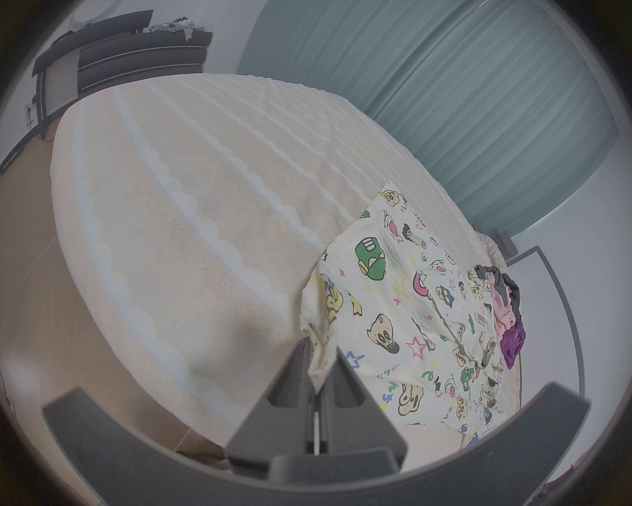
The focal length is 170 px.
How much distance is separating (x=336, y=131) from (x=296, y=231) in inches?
15.64

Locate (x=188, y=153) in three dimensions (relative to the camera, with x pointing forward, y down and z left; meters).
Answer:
(0.142, -0.108, 0.137)

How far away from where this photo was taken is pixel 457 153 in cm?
98.3

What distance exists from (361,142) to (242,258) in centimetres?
52.1

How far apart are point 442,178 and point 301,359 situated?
1668mm

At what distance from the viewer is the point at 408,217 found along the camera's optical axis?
314 millimetres

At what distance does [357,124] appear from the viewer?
60.2 cm

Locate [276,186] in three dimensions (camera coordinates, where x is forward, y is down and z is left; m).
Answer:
(0.184, -0.076, 0.045)

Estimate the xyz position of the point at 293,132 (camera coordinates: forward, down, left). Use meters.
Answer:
(0.277, -0.225, 0.041)

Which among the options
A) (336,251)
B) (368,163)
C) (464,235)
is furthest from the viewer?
(464,235)

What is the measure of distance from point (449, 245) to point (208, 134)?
601 millimetres

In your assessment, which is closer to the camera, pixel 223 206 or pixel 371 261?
pixel 223 206

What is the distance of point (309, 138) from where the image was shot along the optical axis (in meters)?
0.29

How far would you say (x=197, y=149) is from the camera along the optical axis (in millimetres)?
151

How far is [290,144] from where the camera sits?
0.25m

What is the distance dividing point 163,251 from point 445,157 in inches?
65.93

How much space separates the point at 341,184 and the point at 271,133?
144 mm

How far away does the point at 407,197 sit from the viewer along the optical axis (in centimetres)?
40.8

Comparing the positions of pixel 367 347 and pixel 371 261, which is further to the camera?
pixel 371 261

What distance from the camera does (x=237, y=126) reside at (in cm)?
20.9

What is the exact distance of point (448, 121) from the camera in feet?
2.87

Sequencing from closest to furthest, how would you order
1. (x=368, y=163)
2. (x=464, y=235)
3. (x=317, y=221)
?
(x=317, y=221), (x=368, y=163), (x=464, y=235)

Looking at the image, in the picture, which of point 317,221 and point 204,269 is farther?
point 317,221
